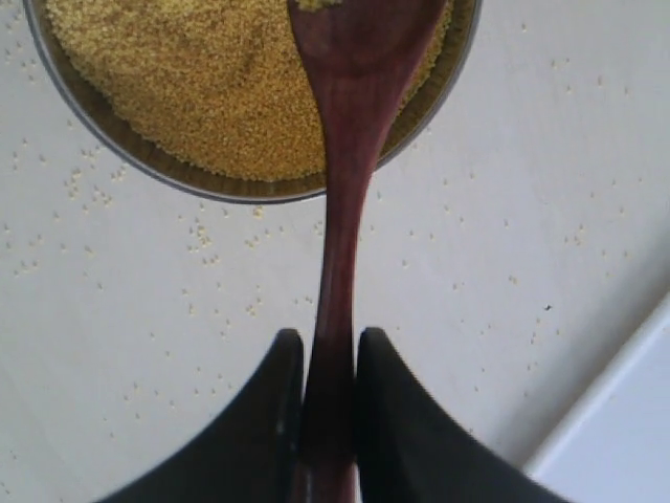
1. Find the table and give the pixel.
<157, 345>
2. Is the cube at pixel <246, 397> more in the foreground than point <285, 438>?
not in this picture
3. I'd like the distance from the camera to point <429, 411>. (in m) Round it. Just the number.
0.08
4. Need depth of point <350, 211> from the camera. (in m) Round it. Just the number.
0.10
